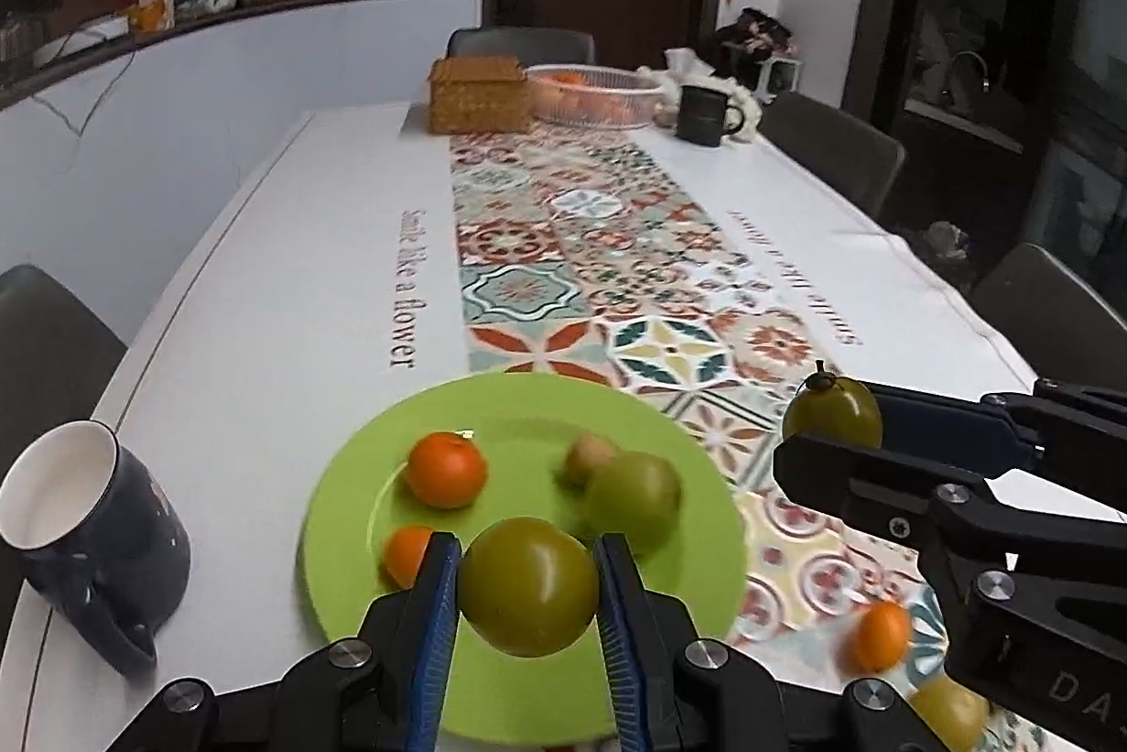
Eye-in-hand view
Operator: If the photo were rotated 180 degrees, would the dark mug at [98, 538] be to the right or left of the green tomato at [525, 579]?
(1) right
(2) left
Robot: 1
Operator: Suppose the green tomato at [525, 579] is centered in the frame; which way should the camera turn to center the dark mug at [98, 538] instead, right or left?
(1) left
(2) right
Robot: 1
